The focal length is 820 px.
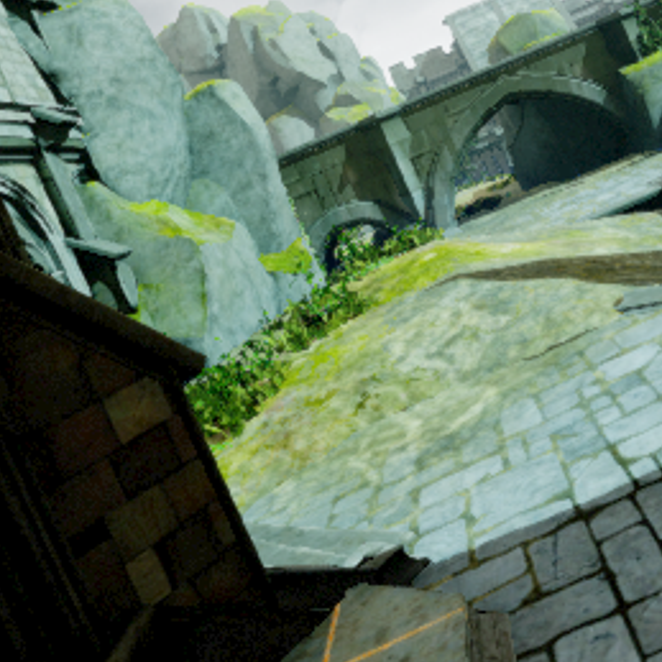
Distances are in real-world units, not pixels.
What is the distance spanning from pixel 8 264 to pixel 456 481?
4529 millimetres

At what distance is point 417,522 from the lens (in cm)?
776

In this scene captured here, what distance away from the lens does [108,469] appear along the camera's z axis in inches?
224

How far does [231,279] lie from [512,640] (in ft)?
39.5

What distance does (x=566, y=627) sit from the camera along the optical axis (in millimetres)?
5233

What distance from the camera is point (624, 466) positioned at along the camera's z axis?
21.8ft

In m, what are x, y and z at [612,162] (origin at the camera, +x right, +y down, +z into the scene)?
(10.19, -6.04, 28.03)

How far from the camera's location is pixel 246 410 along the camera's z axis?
521 inches

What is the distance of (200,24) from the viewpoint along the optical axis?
63705 millimetres

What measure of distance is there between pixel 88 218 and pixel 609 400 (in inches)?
430

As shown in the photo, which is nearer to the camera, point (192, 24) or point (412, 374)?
point (412, 374)

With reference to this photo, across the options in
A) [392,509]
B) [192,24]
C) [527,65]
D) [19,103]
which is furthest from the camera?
[192,24]

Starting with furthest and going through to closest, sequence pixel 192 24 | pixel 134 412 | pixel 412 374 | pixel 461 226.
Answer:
pixel 192 24, pixel 461 226, pixel 412 374, pixel 134 412

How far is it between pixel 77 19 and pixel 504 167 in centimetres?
4371

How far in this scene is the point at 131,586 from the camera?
18.7 feet

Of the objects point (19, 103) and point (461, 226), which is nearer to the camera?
point (19, 103)

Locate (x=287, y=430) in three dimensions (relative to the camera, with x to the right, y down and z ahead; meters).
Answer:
(-0.46, 1.22, 11.84)

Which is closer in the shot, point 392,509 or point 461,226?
point 392,509

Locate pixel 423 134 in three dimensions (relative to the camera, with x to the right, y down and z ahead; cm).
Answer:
(322, -694, 2821)

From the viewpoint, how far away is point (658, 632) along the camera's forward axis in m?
4.73

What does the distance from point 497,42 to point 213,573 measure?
28.7m

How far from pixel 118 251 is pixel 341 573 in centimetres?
1020

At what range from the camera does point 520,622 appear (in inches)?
218
